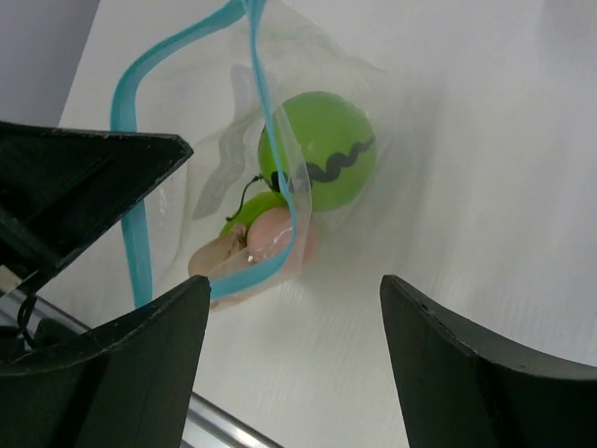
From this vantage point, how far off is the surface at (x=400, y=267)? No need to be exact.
about 30 cm
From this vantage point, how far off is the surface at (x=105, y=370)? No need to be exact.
about 7 cm
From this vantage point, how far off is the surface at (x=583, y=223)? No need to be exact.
about 25 cm
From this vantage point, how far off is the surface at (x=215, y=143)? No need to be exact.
about 42 cm
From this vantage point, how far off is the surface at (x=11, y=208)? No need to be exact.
about 16 cm
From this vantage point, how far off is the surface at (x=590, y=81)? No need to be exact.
about 27 cm
